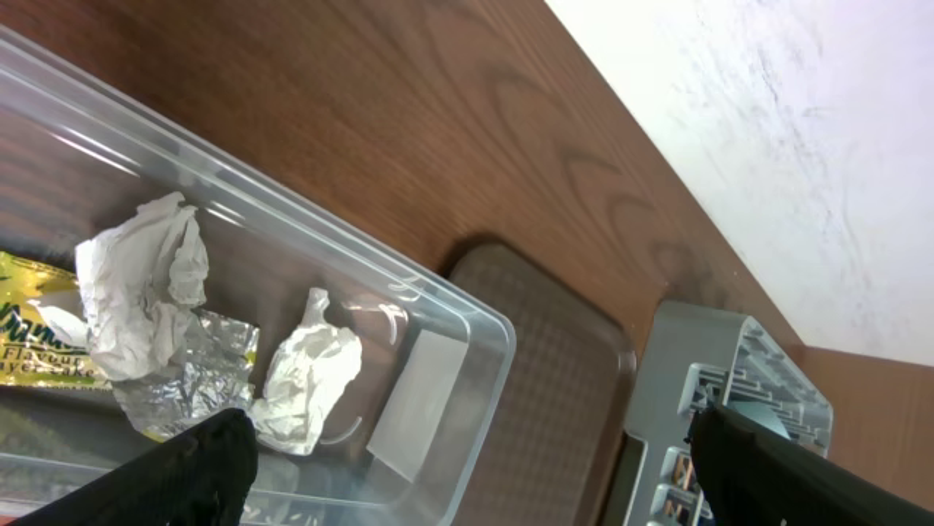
how far is the hand from the yellow-green wrapper at <40, 363> at the finger tips 231mm
